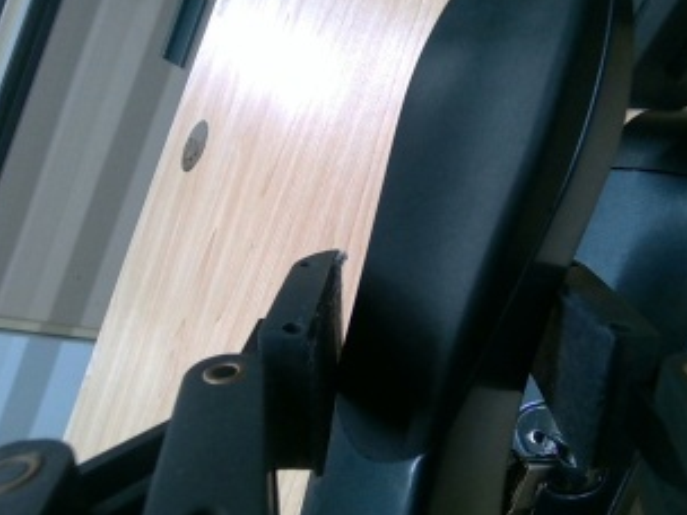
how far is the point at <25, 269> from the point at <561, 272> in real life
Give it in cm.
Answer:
About 150.5 centimetres.
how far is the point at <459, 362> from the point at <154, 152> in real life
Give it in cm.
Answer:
About 155.6 centimetres.
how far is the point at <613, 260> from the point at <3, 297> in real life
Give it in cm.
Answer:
About 148.8 centimetres.
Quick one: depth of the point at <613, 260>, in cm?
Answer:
Somewhere near 13.7 centimetres.
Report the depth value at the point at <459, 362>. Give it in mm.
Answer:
About 63 millimetres.
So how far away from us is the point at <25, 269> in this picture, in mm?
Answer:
That's 1317 millimetres.
